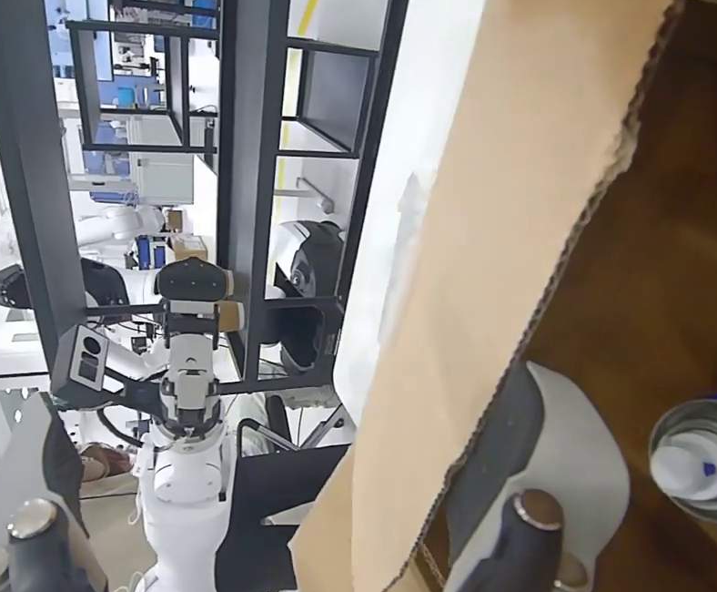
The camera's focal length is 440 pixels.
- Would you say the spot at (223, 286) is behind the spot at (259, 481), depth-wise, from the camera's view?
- nope
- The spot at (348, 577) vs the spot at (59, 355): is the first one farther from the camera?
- nope
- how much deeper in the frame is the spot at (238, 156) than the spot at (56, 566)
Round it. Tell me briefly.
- The spot at (238, 156) is farther by 68 cm.
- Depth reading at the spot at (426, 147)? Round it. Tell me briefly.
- Approximately 48 cm.
